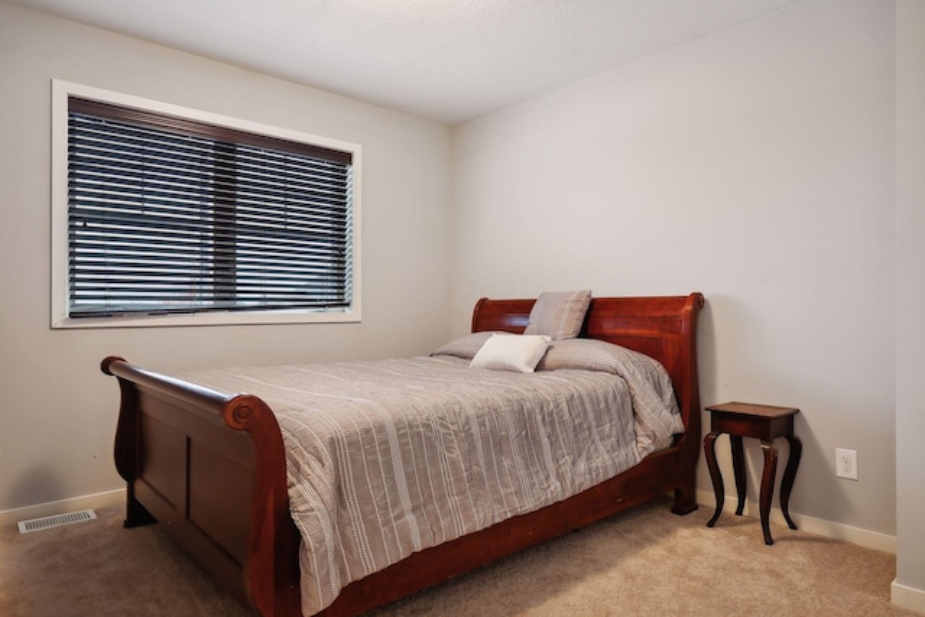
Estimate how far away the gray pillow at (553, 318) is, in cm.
331.8
